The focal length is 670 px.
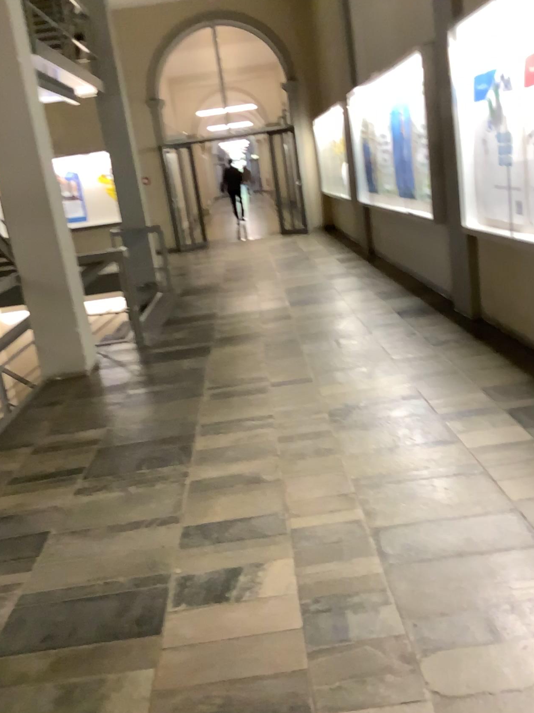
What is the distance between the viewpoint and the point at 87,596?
8.03 feet

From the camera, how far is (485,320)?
496 centimetres

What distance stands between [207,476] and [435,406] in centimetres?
134

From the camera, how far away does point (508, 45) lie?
395 centimetres

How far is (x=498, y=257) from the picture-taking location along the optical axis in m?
4.65

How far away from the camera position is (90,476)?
349cm

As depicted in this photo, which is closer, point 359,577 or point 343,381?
point 359,577

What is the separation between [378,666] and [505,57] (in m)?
3.56

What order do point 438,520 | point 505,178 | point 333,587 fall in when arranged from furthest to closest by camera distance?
point 505,178
point 438,520
point 333,587

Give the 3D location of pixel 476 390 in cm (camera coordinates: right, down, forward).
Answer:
(121, 20, 390)

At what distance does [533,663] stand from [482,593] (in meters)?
0.32

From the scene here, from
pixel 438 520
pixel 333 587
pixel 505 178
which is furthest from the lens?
pixel 505 178

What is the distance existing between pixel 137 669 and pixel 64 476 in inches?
65.3

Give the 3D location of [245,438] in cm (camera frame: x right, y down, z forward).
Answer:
(-12, 45, 371)

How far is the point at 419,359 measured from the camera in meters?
4.62

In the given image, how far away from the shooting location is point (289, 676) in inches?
76.4

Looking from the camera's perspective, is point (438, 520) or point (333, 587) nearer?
point (333, 587)

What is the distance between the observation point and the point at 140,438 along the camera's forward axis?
391 cm

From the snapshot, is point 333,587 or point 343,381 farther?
point 343,381

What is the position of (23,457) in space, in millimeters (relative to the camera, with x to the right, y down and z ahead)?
(-1394, 577, 3858)

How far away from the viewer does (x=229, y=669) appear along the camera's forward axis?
6.55 ft

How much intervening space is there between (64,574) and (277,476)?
41.3 inches

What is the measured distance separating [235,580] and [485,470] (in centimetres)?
123
